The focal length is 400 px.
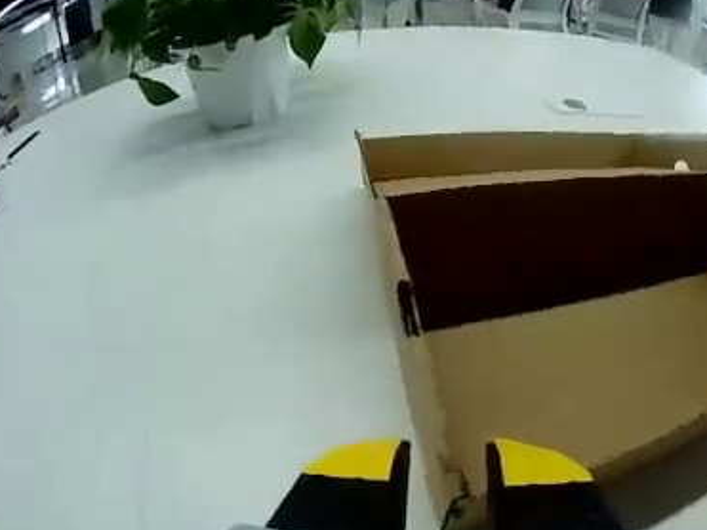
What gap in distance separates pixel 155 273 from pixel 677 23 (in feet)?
12.334

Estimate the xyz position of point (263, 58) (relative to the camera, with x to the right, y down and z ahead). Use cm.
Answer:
(-12.5, -25.4, 45.2)

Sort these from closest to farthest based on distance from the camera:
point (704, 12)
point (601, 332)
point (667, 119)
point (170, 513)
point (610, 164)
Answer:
point (170, 513) → point (601, 332) → point (610, 164) → point (667, 119) → point (704, 12)

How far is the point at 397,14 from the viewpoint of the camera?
240.1cm

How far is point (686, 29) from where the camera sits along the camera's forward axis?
209.3cm

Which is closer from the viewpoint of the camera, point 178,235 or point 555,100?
point 178,235

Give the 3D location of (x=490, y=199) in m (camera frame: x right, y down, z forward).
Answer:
(0.075, -0.037, 0.211)

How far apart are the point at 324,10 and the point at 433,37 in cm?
47.8

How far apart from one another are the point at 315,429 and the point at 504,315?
0.141 meters

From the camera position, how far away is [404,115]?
1.602ft

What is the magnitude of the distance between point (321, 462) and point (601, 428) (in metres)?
0.176

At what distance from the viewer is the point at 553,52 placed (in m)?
0.721

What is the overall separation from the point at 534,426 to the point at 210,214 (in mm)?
330

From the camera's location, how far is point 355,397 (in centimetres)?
22.7

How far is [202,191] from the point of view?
408mm

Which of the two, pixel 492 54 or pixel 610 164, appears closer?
pixel 610 164

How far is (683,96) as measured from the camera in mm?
556

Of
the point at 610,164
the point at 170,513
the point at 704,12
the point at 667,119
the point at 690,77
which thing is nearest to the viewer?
the point at 170,513

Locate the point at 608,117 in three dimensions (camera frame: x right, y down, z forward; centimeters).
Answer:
(35.8, -21.8, 46.6)

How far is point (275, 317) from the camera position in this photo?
277 millimetres

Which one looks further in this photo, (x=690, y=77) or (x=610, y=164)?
(x=690, y=77)

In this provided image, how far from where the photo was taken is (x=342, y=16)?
484 millimetres

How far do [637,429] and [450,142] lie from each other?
28.1 centimetres
